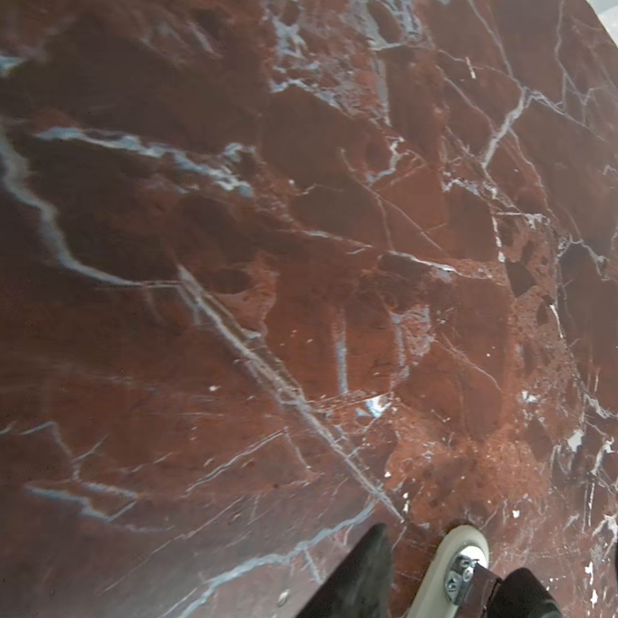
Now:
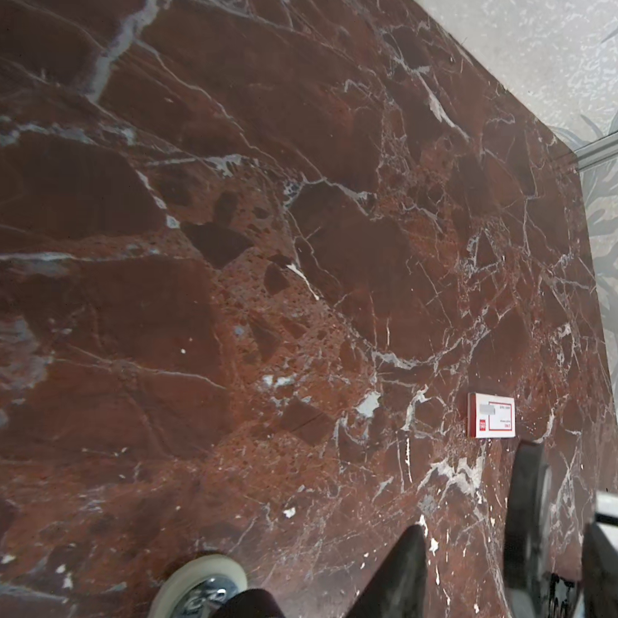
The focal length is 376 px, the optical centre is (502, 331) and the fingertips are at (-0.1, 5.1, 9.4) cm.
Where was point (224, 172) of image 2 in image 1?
[532, 226]
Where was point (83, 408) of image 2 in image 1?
[438, 379]
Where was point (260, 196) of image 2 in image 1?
[546, 248]
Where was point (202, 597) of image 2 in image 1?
[468, 560]
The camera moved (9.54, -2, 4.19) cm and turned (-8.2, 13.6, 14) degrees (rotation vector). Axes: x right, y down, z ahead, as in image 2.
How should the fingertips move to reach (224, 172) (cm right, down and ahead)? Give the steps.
In image 1: (532, 226)
Lens distortion: small
Without the rotation = (532, 226) rotated by (8.2, -13.6, -14) degrees = (407, 170)
Parallax in x = 407 − 224 = 183 px
Pixels from centre = 407 − 502 = -95 px
Depth = (focal length × move right − pixels from centre × move ahead) / parallax = (376 × 9.54 − (-95) × 4.19) / 183 = (3587.04 − (-398.05)) / 183 = 3985.09 / 183 = 21.8 cm
Right of the camera ≈ -16.1 cm
Down from the camera ≈ -8.7 cm
Offset = (right, down, depth) − fingertips = (-16.1, -8.7, 21.8) − (-0.1, 5.1, 9.4) = (-16.0, -13.8, 12.4) cm
Between the fingers? no
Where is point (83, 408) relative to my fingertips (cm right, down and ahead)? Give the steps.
In image 1: (438, 379)
Lens distortion: small
Without the rotation = (438, 379) rotated by (8.2, -13.6, -14) degrees = (351, 353)
Parallax in x = 351 − 83 = 268 px
Pixels from centre = 351 − 502 = -151 px
Depth = (focal length × move right − pixels from centre × move ahead) / parallax = (376 × 9.54 − (-151) × 4.19) / 268 = (3587.04 − (-632.69)) / 268 = 4219.73 / 268 = 15.7 cm
Right of the camera ≈ -17.6 cm
Down from the camera ≈ 3.0 cm
Offset = (right, down, depth) − fingertips = (-17.6, 3.0, 15.7) − (-0.1, 5.1, 9.4) = (-17.5, -2.1, 6.3) cm
Between the fingers? no
